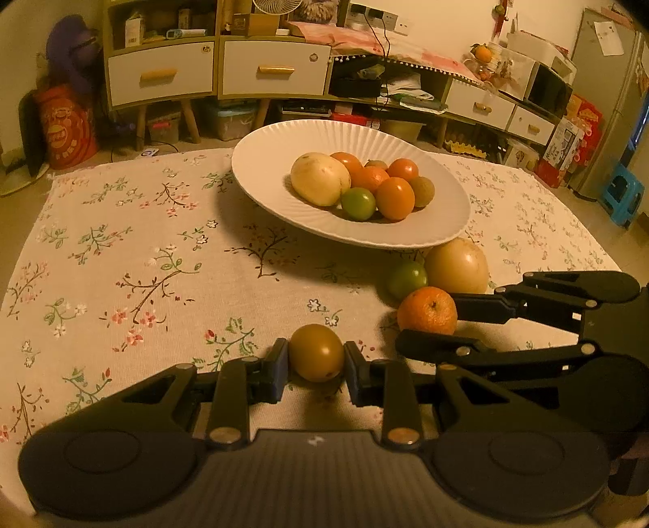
Need the closer of the spot at (162, 284) and the spot at (367, 94) to the camera. Tell me briefly. Answer: I'd say the spot at (162, 284).
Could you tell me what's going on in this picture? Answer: A black gripper reaches toward a small round fruit on a flowery tablecloth, with more round produce beside it and on a white plate, in a room with cabinets and a fridge.
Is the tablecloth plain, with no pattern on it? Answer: No, the tablecloth has a floral pattern.
I'd like the distance from the camera to the plate seen at (260, 163). Tell me briefly. Answer: That's 24.2 cm.
Estimate how far from the lens the brown fruit seen at (316, 352) is. Tell me briefly. Answer: Looks like 14.2 cm.
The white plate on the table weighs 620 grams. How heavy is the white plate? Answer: The white plate weighs 620 grams.
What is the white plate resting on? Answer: The white plate is on a table covered with a cloth.
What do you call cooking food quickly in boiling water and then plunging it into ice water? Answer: Blanching
Could you estimate how far the spot at (98, 297) is from the camera? Tell me briefly. Answer: That's 16.0 cm.
